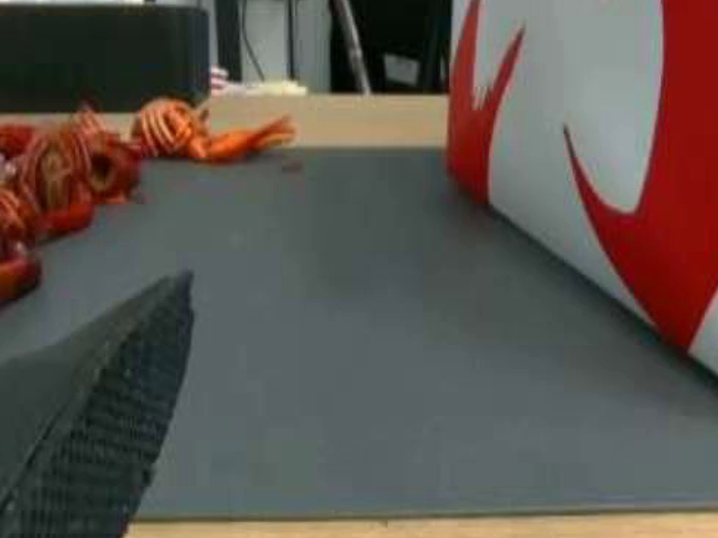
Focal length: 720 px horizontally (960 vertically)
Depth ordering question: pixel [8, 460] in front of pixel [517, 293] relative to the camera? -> yep
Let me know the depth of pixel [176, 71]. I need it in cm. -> 72.3
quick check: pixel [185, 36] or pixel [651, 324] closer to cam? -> pixel [651, 324]
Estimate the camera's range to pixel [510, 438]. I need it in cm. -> 22.8
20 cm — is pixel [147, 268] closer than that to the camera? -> nope
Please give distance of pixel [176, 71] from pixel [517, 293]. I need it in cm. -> 49.8
